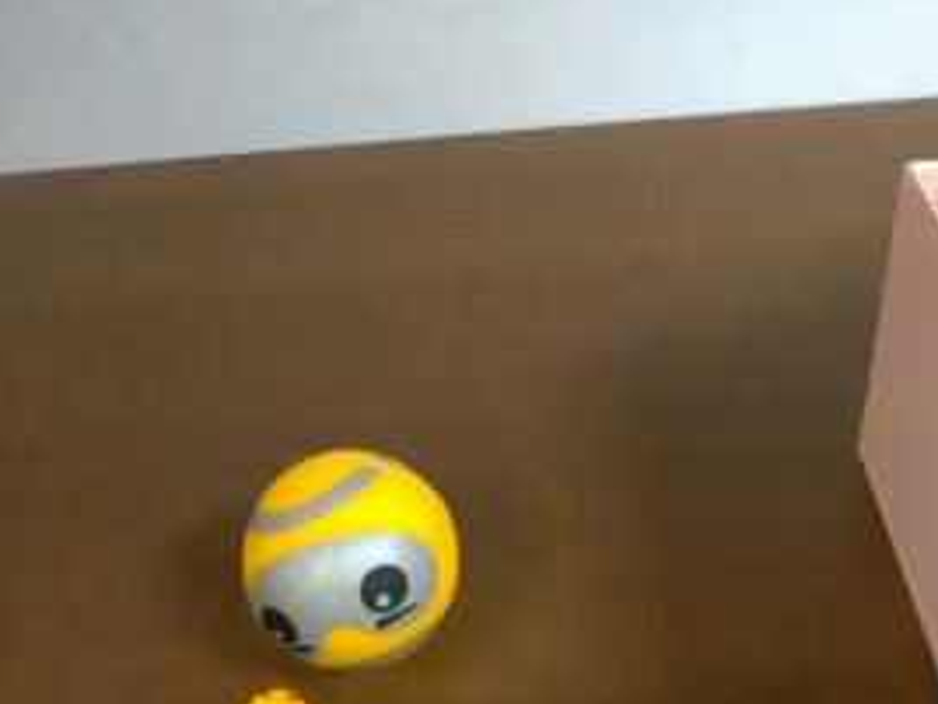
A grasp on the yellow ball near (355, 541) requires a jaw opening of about 57 millimeters.
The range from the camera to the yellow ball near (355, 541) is 294 millimeters.
